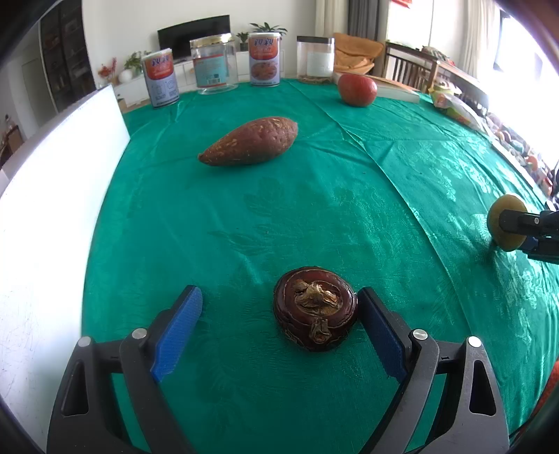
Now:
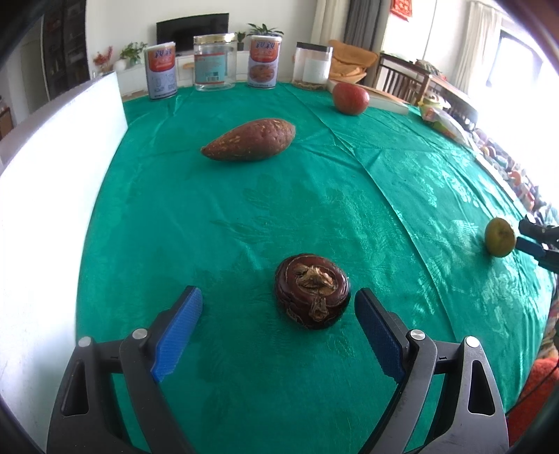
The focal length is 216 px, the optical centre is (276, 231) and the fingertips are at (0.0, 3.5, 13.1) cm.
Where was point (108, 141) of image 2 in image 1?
[109, 155]
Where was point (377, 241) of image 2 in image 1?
[391, 245]
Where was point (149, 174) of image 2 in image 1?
[150, 185]
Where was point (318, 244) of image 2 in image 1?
[325, 252]
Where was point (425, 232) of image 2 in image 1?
[444, 230]
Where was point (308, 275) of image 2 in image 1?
[307, 293]
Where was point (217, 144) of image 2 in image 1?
[214, 149]
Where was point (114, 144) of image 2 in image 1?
[116, 156]
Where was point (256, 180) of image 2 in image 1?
[258, 185]
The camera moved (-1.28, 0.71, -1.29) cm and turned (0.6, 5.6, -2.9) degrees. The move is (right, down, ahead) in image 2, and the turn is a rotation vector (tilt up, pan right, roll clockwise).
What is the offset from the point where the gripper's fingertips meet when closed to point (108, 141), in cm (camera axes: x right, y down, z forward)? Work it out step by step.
In image 1: (109, 155)
Lens distortion: large, but it has little effect on this depth
Corrected for the turn = (109, 155) rotated by (-0.6, -5.6, 2.9) degrees = (78, 142)
Shift in x = 78 - 108 = -30 px
Pixels from centre = 78 - 276 = -198 px
Depth = (focal length × move right - pixels from centre × move ahead) / shift = (216 × (-1.28) - (-198) × (-1.29)) / (-30) = (-276.48 - 255.42) / (-30) = -531.9 / (-30) = 17.7 cm
Right of the camera ≈ -19.5 cm
Down from the camera ≈ -10.3 cm
From the fingertips = (right, down, depth) - fingertips = (-19.5, -10.3, 17.7) - (0.0, 3.5, 13.1) = (-19.5, -13.8, 4.6) cm
Between the fingers? no
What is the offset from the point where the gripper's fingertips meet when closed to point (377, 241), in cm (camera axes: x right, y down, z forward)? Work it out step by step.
In image 1: (391, 245)
Lens distortion: too large to triangulate
Depth by eye ≈ 15.8 cm
Right of the camera ≈ 8.0 cm
Down from the camera ≈ 0.8 cm
From the fingertips = (right, down, depth) - fingertips = (8.0, 0.8, 15.8) - (0.0, 3.5, 13.1) = (8.0, -2.7, 2.7) cm
Between the fingers? no
